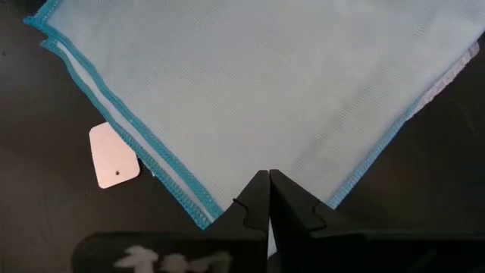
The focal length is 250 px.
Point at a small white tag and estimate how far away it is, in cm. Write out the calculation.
Pixel: (117, 167)
Opposite edges: (102, 123), (121, 182)
Apparent size = √((121 - 102)² + (182 - 123)²) = 62 px
Physical size ≈ 5.0 cm
Distance from the camera = focal length · physical size / apparent size = 250 · 5.0 / 62 = 20.2 cm
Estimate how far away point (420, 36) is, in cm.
15.9
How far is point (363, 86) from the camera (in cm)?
16.2
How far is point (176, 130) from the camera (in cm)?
18.1
